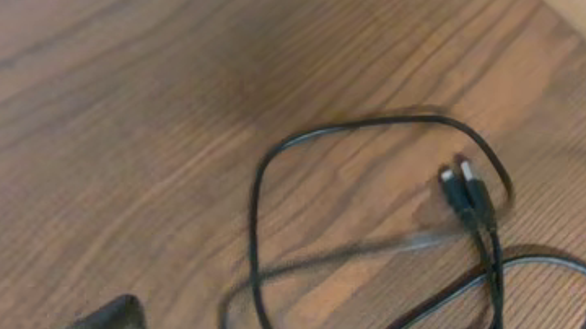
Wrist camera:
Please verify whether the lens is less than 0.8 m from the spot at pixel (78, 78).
yes

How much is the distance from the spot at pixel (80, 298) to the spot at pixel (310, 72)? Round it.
approximately 0.19 m

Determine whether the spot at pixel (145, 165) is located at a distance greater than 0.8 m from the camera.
no

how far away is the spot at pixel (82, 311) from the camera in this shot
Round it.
approximately 0.31 m

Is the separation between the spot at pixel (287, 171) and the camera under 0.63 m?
yes

